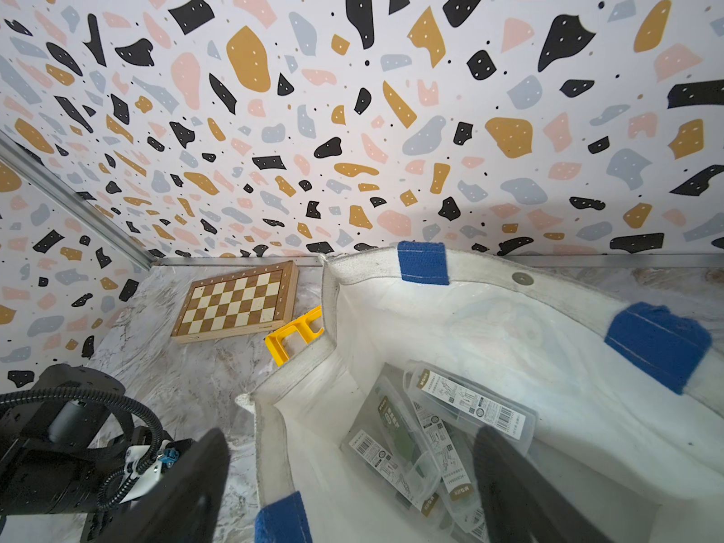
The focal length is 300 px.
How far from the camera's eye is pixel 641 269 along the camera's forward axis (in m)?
0.418

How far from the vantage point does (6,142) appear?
54.5cm

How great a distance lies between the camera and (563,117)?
0.334 m

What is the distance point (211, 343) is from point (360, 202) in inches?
14.43

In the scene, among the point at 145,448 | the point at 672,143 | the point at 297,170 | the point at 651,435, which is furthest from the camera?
the point at 297,170

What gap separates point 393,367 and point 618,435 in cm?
24.2

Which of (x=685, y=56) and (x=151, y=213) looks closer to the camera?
(x=685, y=56)

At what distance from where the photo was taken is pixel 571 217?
1.402 ft

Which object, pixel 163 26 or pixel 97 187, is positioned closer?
pixel 163 26

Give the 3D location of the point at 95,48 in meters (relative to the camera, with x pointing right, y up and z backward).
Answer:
(-0.350, 0.273, -0.384)

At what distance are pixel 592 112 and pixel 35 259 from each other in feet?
3.183

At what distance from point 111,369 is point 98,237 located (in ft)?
1.019

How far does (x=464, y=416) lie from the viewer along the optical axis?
32.9cm

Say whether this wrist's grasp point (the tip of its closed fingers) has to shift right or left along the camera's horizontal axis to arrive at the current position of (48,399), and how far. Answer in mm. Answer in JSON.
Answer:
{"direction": "left", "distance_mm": 284}

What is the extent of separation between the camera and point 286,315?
1.691 ft

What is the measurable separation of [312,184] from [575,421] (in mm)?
430

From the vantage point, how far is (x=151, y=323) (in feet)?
2.101

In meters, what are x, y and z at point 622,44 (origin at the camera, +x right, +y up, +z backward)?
(0.231, 0.189, -0.277)

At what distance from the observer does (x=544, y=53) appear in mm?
295

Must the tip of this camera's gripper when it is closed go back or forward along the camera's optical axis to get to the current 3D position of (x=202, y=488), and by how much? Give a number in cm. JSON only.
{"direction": "back", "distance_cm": 1.7}

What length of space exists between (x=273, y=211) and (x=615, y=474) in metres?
0.561

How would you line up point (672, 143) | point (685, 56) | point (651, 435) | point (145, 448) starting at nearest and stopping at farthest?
point (651, 435) → point (685, 56) → point (672, 143) → point (145, 448)

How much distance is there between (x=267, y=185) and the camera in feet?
1.682

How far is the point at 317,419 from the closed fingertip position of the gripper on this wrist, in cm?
21.7

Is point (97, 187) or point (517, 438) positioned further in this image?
point (97, 187)

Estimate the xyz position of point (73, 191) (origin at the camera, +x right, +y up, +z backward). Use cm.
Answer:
(-63.3, 16.4, -64.1)

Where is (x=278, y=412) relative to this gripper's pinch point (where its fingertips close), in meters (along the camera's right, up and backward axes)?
(-0.058, -0.045, -0.124)
